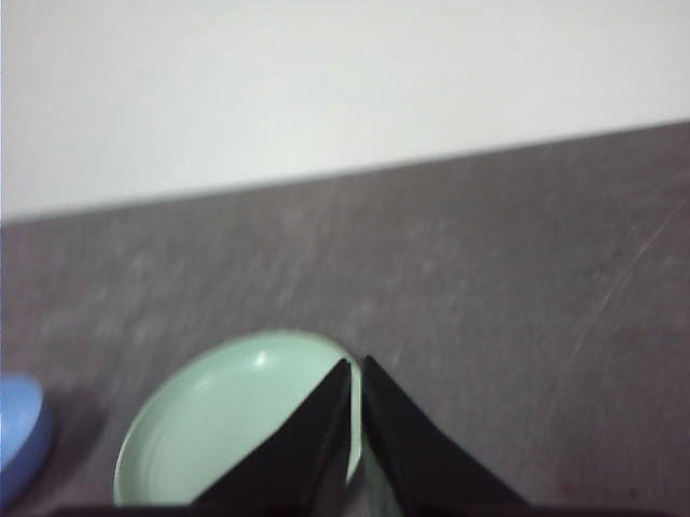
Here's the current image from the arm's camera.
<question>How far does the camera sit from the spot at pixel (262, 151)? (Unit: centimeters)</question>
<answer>roughly 77.8 centimeters</answer>
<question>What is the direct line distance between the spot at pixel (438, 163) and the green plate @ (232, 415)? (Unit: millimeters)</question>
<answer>roughly 483 millimeters</answer>
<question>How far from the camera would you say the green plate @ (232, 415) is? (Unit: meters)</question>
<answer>roughly 0.420 meters</answer>
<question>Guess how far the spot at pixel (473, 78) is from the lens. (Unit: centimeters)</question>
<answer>roughly 67.6 centimeters</answer>
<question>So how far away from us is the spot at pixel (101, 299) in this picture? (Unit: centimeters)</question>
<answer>roughly 61.8 centimeters</answer>
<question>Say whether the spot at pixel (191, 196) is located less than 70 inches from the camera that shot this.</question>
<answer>yes</answer>
